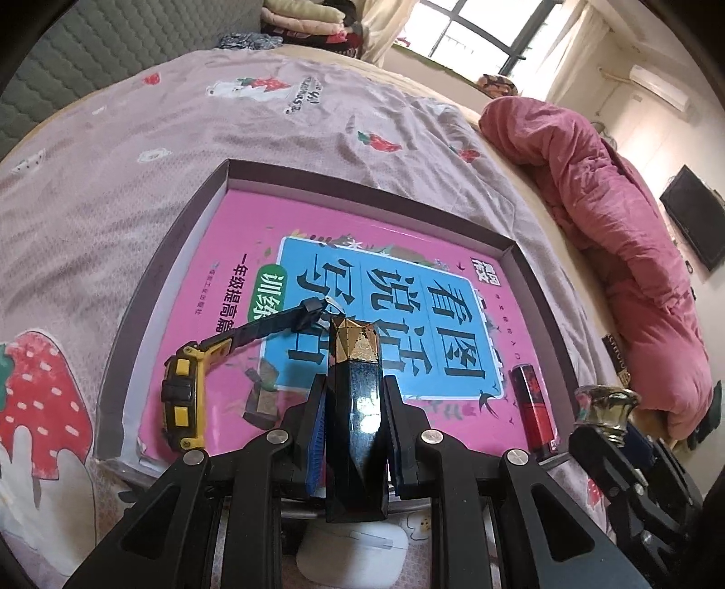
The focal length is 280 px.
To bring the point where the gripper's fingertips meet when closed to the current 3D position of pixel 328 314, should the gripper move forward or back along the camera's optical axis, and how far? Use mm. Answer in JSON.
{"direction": "forward", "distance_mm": 35}

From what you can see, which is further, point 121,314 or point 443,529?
point 121,314

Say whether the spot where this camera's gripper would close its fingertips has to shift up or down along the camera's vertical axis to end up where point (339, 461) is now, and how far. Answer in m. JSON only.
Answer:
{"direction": "down", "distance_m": 0.018}

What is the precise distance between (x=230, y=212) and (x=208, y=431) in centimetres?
15.8

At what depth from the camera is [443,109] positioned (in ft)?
2.011

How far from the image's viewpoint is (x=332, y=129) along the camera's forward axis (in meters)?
0.332

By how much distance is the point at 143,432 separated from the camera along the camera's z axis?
93 millimetres

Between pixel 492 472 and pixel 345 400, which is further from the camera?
pixel 345 400

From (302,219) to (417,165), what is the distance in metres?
0.245

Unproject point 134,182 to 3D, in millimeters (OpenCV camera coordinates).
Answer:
(-197, -113, 168)

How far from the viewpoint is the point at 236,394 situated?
126 millimetres

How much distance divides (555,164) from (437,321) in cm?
75.7

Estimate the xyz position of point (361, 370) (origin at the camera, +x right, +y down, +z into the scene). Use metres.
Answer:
(0.001, 0.023, 0.107)

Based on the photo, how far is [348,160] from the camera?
30.2cm

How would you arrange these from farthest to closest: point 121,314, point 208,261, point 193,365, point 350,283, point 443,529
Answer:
point 350,283 > point 208,261 > point 121,314 > point 193,365 > point 443,529

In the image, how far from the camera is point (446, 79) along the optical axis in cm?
192.5

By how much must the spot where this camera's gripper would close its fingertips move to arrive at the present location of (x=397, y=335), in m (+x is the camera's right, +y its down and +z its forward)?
(0.025, -0.019, 0.048)

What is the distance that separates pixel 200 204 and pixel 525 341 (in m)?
0.288

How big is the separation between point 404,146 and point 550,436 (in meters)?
0.436

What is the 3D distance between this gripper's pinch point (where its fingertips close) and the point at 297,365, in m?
0.036

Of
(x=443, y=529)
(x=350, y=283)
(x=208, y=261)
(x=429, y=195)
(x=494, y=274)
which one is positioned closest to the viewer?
(x=443, y=529)

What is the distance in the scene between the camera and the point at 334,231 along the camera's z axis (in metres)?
0.218

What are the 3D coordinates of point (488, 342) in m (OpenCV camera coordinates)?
(0.105, 0.025, 0.207)

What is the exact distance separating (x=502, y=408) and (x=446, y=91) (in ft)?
9.815

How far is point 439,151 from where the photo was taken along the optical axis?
45.4cm

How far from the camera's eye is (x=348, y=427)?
0.093 meters
